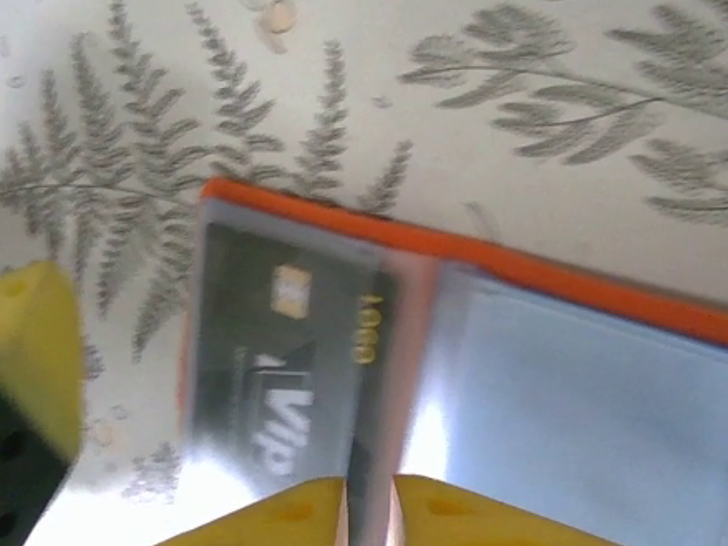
In this image, the depth of pixel x=501, y=254 is roughly 129 millimeters.
Looking through the camera, pixel x=148, y=365 is about 193 millimeters away.
Depth comparison of the black credit card at x=266, y=360 and pixel x=480, y=166: the farther is the black credit card at x=266, y=360.
As far as I can tell, pixel x=597, y=75 is 115 millimeters from the camera.
Depth-wise, pixel x=375, y=236 exceeds pixel x=718, y=314 by 31 millimeters.
From where the picture was taken, pixel x=475, y=304 is about 128 millimeters away.
